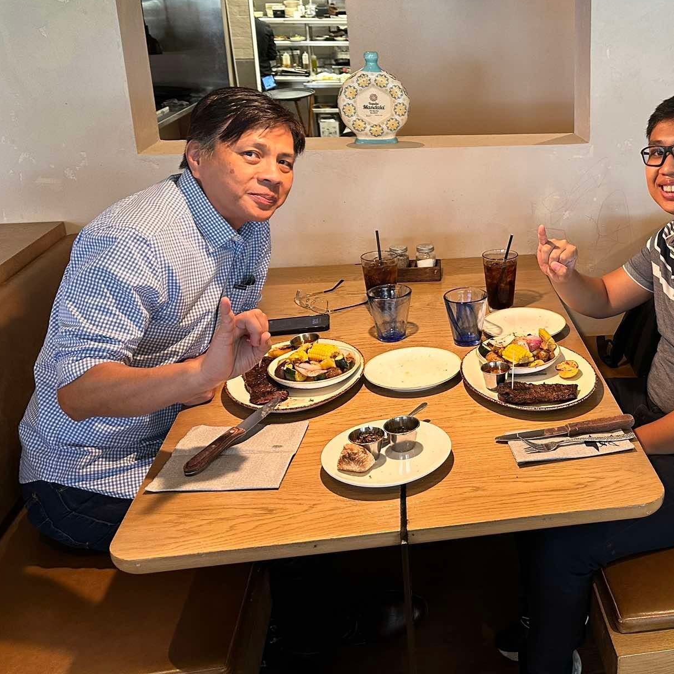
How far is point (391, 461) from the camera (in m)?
1.07
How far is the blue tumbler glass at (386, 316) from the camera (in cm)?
149.9
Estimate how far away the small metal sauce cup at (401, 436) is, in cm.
112.8
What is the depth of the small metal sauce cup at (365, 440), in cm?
111.5
